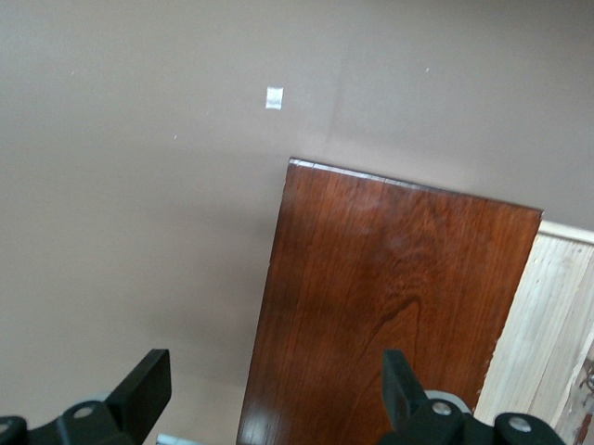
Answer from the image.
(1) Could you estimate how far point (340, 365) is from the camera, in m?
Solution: 0.395
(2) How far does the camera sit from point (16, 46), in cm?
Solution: 54.8
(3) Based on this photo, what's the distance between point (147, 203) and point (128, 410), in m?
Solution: 0.520
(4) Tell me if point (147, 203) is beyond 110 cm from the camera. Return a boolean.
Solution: false
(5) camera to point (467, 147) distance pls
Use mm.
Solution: 544
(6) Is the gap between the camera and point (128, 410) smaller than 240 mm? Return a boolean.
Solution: true
